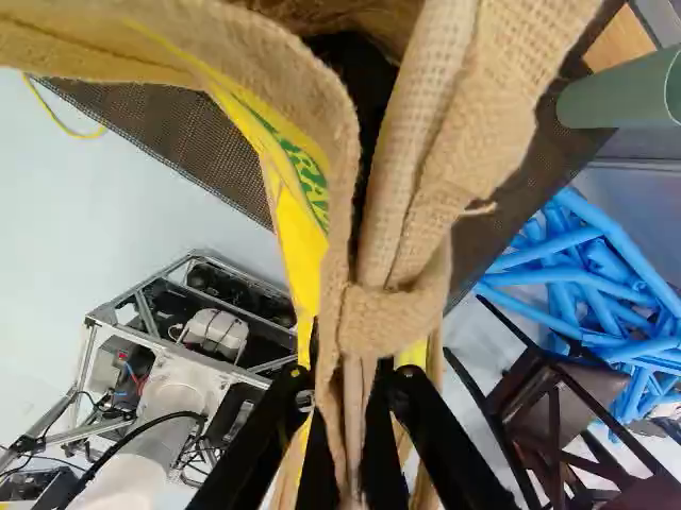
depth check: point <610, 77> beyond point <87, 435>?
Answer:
No
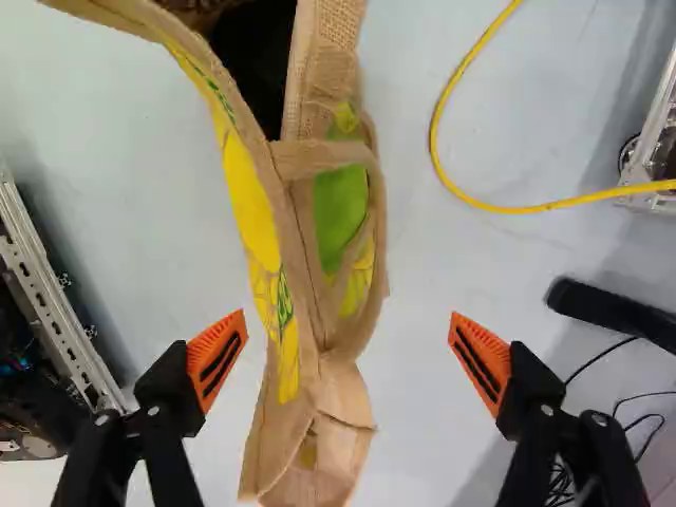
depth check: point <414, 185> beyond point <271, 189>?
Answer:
Yes
